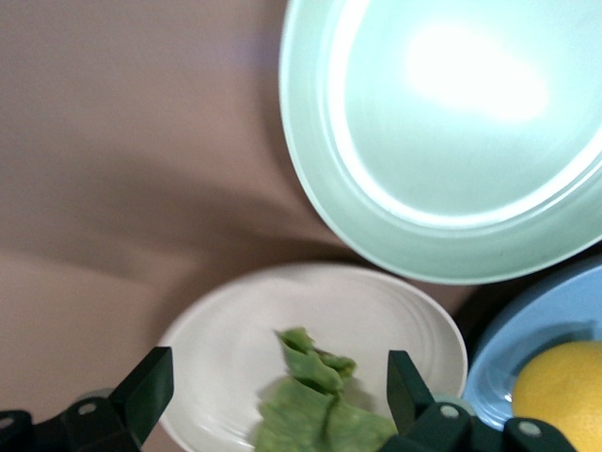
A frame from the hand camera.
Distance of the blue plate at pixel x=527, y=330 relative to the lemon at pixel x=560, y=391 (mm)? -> 41
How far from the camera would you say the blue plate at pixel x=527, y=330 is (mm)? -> 231
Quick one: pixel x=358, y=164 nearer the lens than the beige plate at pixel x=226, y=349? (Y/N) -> Y.
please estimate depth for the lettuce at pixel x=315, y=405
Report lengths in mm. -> 233
